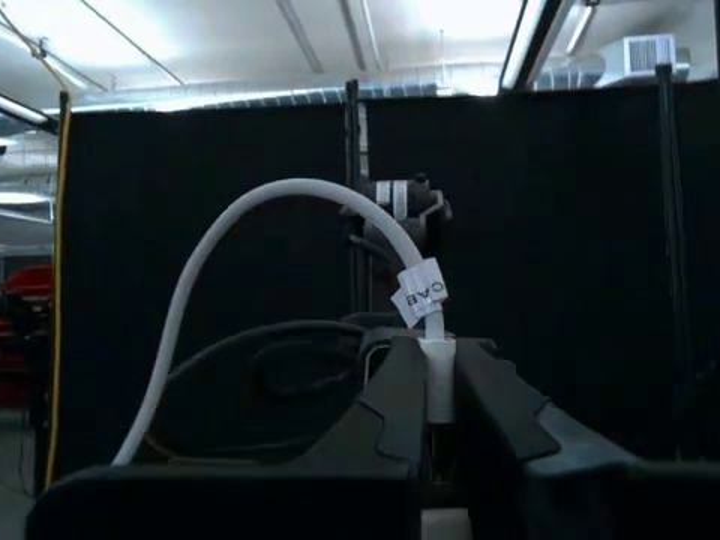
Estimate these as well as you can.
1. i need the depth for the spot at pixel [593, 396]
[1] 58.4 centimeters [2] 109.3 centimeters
2
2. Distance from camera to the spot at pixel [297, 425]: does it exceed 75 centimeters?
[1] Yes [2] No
1
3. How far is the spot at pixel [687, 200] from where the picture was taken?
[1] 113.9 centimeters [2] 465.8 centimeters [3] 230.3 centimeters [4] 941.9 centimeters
1
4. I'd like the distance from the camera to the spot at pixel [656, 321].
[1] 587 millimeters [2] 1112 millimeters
2
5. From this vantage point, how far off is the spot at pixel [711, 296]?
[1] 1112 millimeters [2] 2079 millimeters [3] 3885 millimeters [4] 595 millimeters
1
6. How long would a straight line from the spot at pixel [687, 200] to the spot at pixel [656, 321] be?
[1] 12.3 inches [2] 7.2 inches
1
